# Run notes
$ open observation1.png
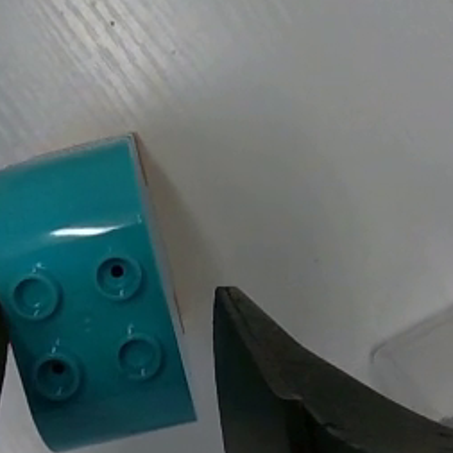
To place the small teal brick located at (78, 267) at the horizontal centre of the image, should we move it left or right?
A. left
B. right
B. right

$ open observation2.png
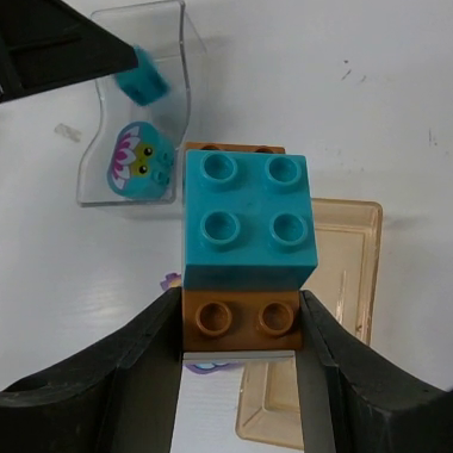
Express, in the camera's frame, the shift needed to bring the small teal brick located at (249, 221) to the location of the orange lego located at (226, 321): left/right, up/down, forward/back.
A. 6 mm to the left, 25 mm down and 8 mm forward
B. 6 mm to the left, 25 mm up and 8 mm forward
A. 6 mm to the left, 25 mm down and 8 mm forward

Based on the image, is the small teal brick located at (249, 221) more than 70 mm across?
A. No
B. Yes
A. No

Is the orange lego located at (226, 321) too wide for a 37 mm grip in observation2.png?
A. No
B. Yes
A. No

